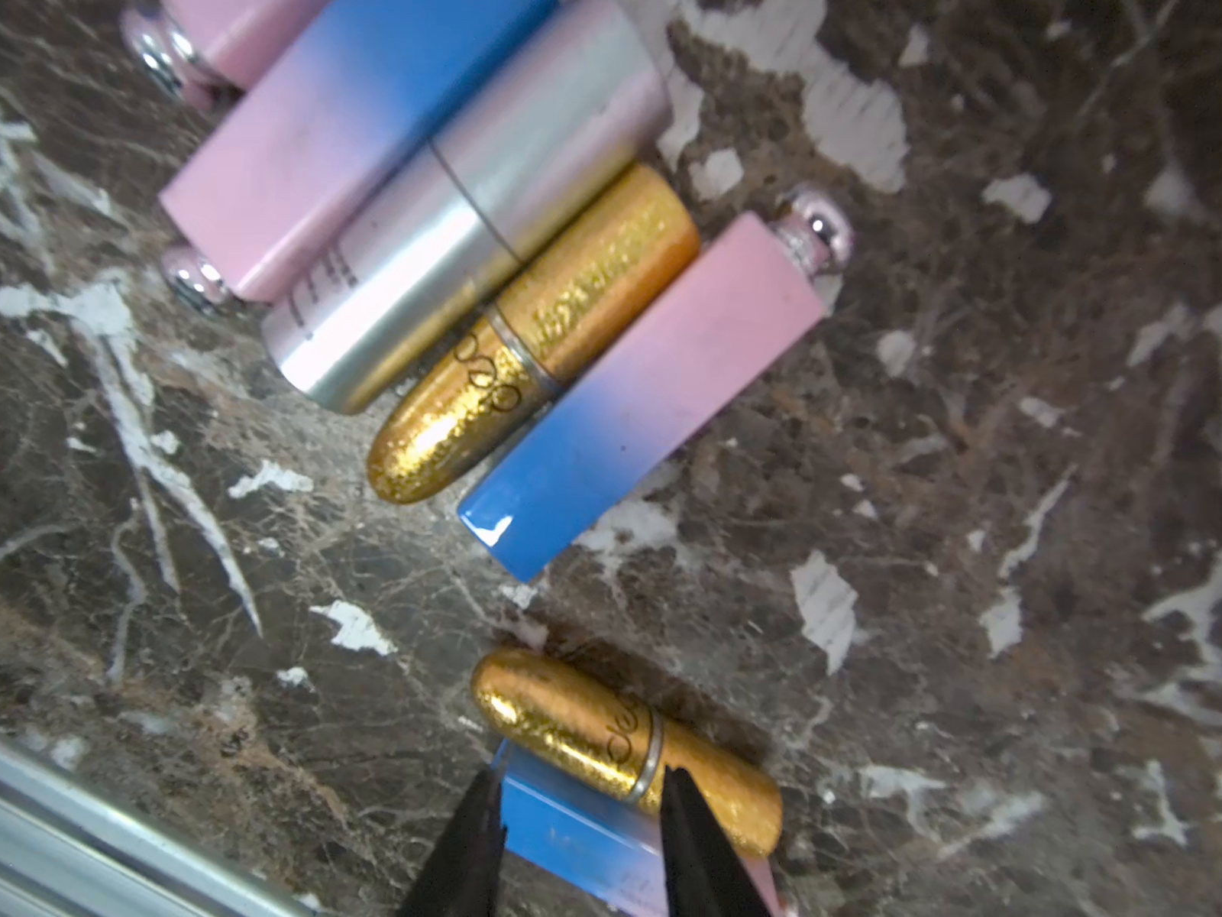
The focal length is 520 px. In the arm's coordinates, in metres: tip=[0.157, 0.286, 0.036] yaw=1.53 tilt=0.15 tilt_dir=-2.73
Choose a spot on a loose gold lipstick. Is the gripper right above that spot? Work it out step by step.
Loose gold lipstick: at (588, 730)
Going straight down, the gripper lands at: (586, 686)
Gap right in the image ≈ 0.001 m
Gap up in the image ≈ -0.007 m
Image right, in the arm's axes = (cos(yaw), sin(yaw)) = (cos(1.53), sin(1.53)) = (0.041, 0.999)
Image up, in the arm's axes = (-sin(yaw), cos(yaw)) = (-0.999, 0.041)
Move = gap right * image right + gap up * image up = 0.001 * (0.041, 0.999) + (-0.007) * (-0.999, 0.041) = (0.007, 0.001) m
Target = tip + move = (0.157, 0.286) + (0.007, 0.001) = (0.164, 0.287) m
Length of the move = sqrt(0.007^2 + 0.001^2) = 0.007 m
Lined up (within 0.02 m)? 0.007 < 0.02, so yes
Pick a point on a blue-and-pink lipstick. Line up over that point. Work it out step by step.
Blue-and-pink lipstick: at (565, 841)
Going straight down, the gripper lands at: (586, 686)
Gap right in the image ≈ -0.004 m
Gap up in the image ≈ -0.032 m
Image right, in the arm's axes = (cos(yaw), sin(yaw)) = (cos(1.53), sin(1.53)) = (0.041, 0.999)
Image up, in the arm's axes = (-sin(yaw), cos(yaw)) = (-0.999, 0.041)
Move = gap right * image right + gap up * image up = -0.004 * (0.041, 0.999) + (-0.032) * (-0.999, 0.041) = (0.032, -0.005) m
Target = tip + move = (0.157, 0.286) + (0.032, -0.005) = (0.189, 0.281) m
Length of the move = sqrt(0.032^2 + (-0.005)^2) = 0.032 m
Lined up already (within 0.02 m)? 0.032 >= 0.02, so no
